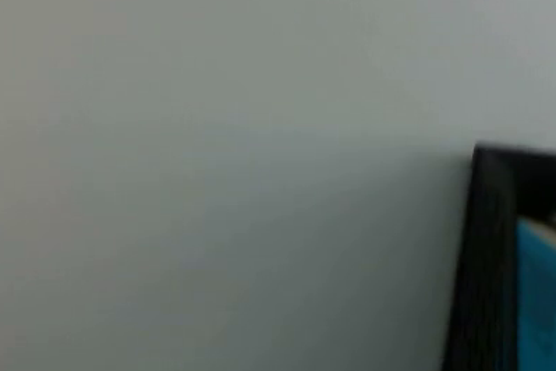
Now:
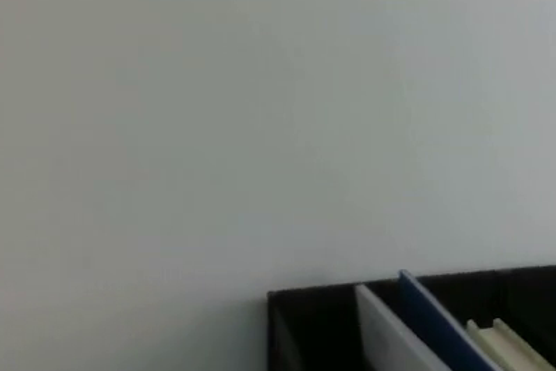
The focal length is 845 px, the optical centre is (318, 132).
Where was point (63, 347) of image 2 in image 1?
[285, 168]
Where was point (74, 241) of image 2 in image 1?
[307, 75]
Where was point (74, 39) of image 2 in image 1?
out of view
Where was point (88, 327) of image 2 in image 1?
[308, 154]
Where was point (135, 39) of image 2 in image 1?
out of view
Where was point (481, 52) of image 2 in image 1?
out of view
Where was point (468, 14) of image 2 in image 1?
out of view
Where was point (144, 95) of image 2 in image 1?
out of view
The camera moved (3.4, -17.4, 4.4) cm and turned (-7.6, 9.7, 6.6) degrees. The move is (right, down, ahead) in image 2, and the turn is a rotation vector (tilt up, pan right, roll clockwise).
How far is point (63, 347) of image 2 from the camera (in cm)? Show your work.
Match in image 1: (285, 168)
Lens distortion: small
With the camera's turn undone = (285, 168) rotated by (7.6, -9.7, -6.6) degrees = (137, 67)
Shift in y = 67 - 347 = -280 px
Pixels from centre = 67 - 132 = -65 px
Depth = (focal length * move down - pixels from centre * move ahead) / shift = (845 * (-17.4) - (-65) * 4.4) / (-280) = (-14703 - (-286)) / (-280) = -14417 / (-280) = 51.5 cm
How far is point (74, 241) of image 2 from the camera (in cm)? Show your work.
Match in image 1: (307, 75)
Lens distortion: small
With the camera's turn undone = (307, 75) rotated by (7.6, -9.7, -6.6) degrees = (147, -31)
Shift in y = -31 - 241 = -272 px
Pixels from centre = -31 - 132 = -163 px
Depth = (focal length * move down - pixels from centre * move ahead) / shift = (845 * (-17.4) - (-163) * 4.4) / (-272) = (-14703 - (-717.2)) / (-272) = -13985.8 / (-272) = 51.4 cm
